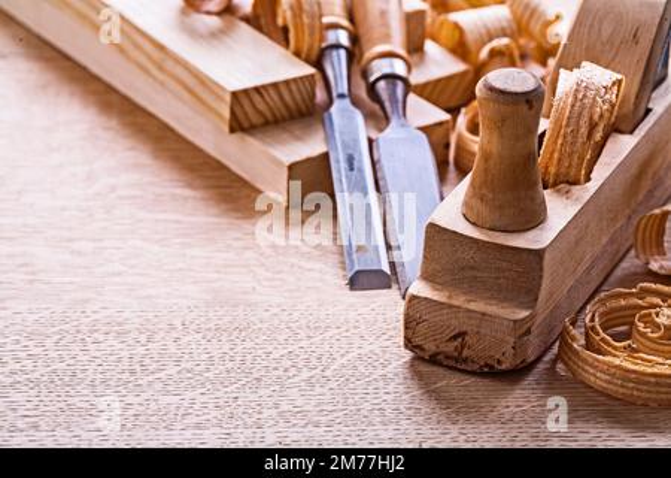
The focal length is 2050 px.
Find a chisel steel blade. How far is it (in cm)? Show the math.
Pixel: (357, 197)
Opposite edges: (339, 97), (370, 289)
Apparent span = sqrt((370 - 339)^2 + (289 - 97)^2) = 194 px
True span: about 10.7 cm
Distance = focal length * true span / apparent span = 2050 * 10.7 / 194 = 113.1 cm
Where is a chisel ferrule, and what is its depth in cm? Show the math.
Pixel: (386, 70)
Opposite edges: (366, 72), (407, 67)
Apparent span = sqrt((407 - 366)^2 + (72 - 67)^2) = 41 px
True span: about 2.4 cm
Distance = focal length * true span / apparent span = 2050 * 2.4 / 41 = 120.0 cm
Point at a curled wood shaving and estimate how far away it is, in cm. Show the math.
Pixel: (579, 124)
Opposite edges: (552, 187), (600, 67)
Apparent span = sqrt((600 - 552)^2 + (187 - 67)^2) = 129 px
True span: about 6.6 cm
Distance = focal length * true span / apparent span = 2050 * 6.6 / 129 = 104.9 cm
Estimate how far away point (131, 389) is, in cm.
102.4
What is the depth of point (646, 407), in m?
1.021
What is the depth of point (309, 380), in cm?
103.5
